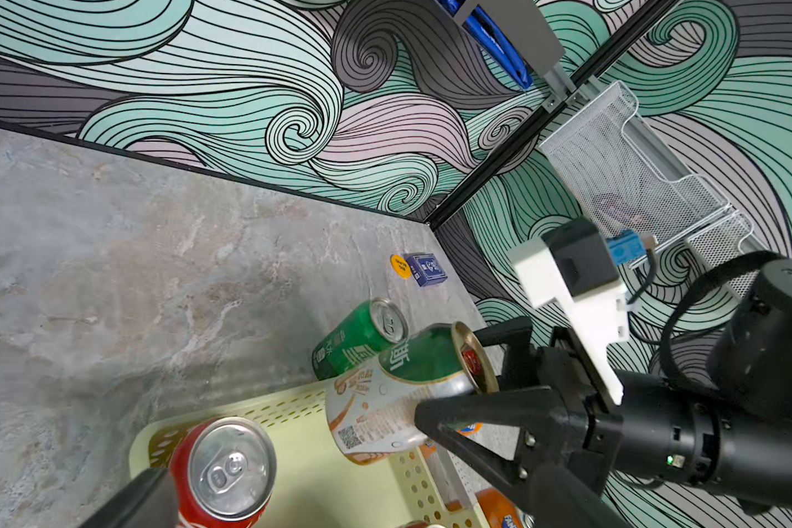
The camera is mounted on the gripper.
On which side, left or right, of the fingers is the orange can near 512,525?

Horizontally, the orange can near 512,525 is offset from the gripper to the right.

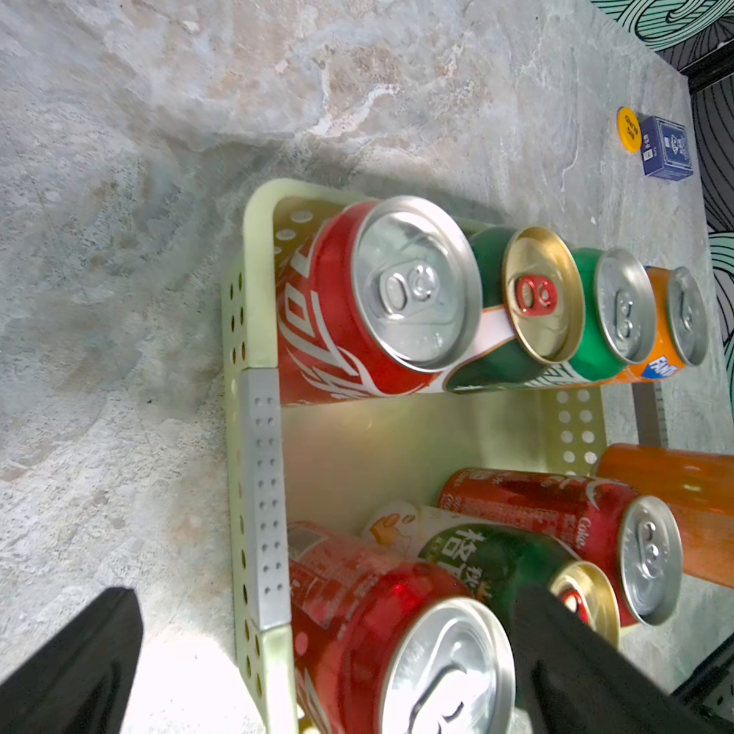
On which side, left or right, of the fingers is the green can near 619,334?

Horizontally, the green can near 619,334 is offset from the gripper to the right.

